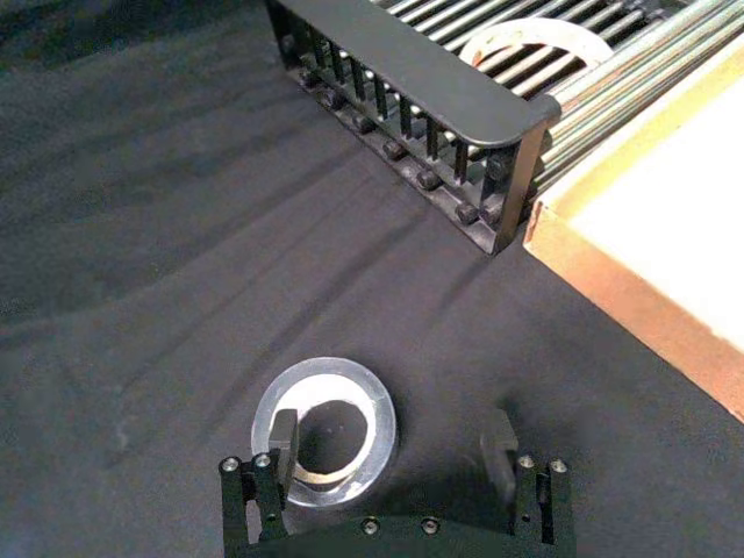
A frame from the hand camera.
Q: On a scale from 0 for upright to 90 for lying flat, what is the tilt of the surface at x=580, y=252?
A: Approximately 0°
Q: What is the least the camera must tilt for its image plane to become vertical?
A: Approximately 59°
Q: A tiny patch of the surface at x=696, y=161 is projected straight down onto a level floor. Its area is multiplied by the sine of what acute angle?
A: Approximately 89°
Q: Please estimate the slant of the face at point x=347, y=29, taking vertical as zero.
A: Approximately 88°
